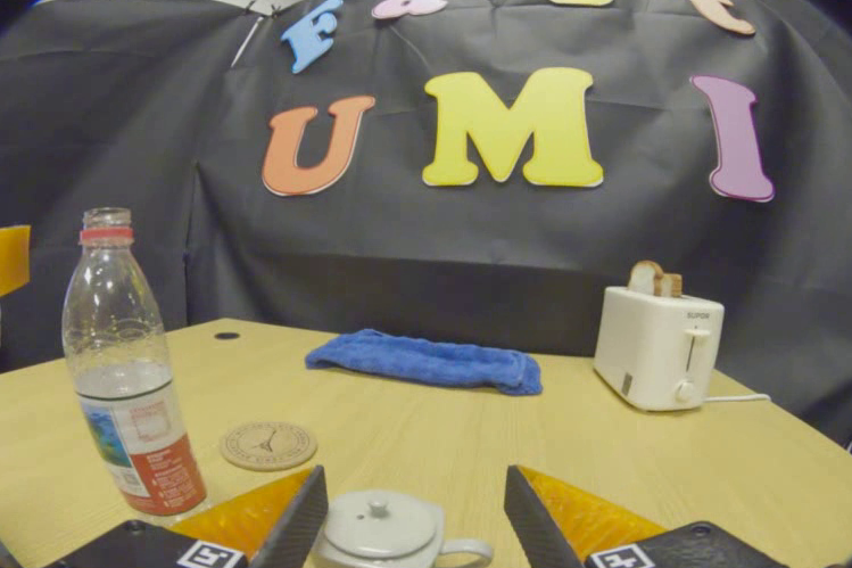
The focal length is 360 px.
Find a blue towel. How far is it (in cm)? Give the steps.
Pixel: (441, 363)
Endpoints: (320, 346), (539, 375)
Apparent size = √((539 − 320)² + (375 − 346)²) = 221 px
Real size ≈ 35.4 cm
Depth = focal length × real size / apparent size = 360 × 35.4 / 221 = 57.7 cm
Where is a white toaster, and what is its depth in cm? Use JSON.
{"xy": [659, 340], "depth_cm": 36.9}
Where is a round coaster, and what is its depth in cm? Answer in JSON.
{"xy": [264, 446], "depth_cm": 28.8}
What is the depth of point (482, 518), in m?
0.216
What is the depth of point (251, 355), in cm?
58.1
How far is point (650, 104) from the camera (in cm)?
47.1
